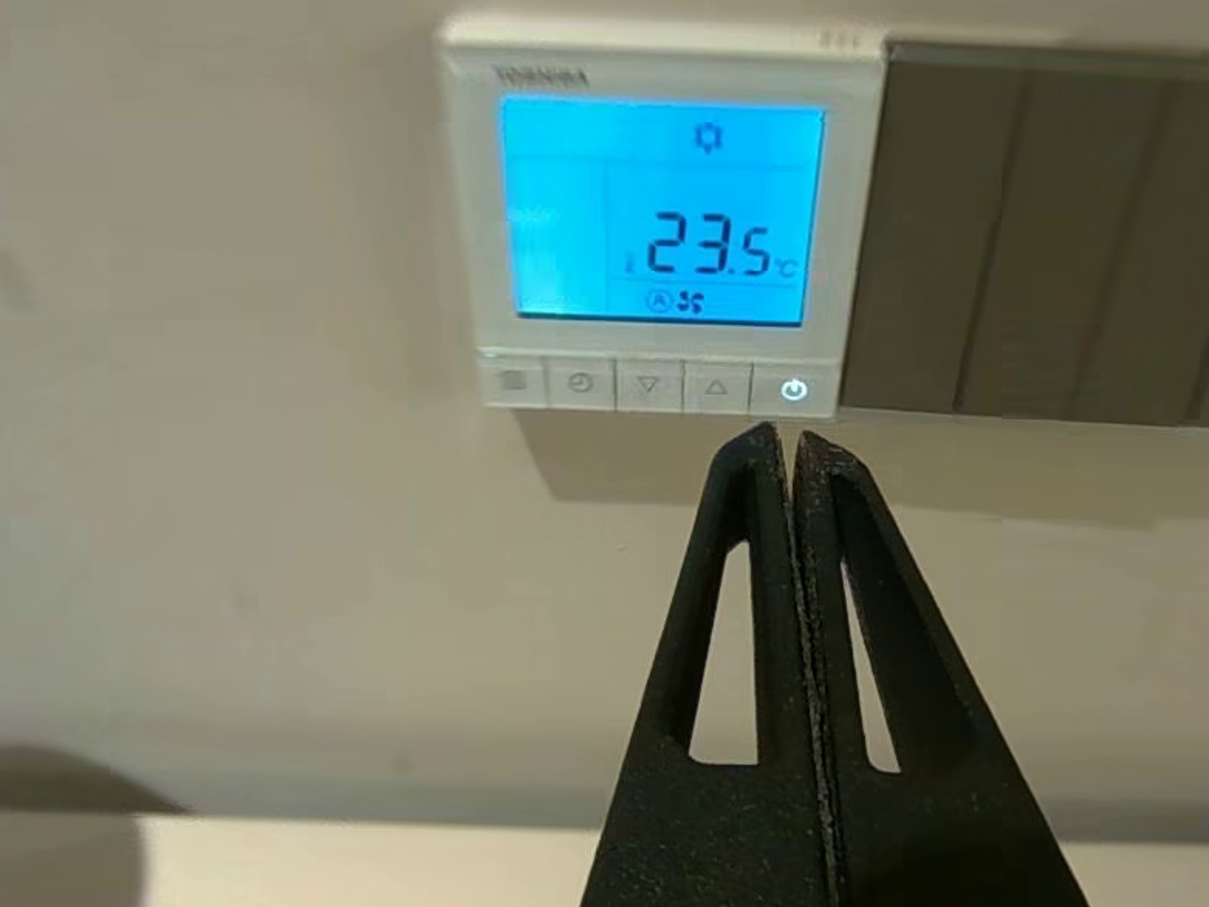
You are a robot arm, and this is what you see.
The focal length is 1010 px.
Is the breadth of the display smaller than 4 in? yes
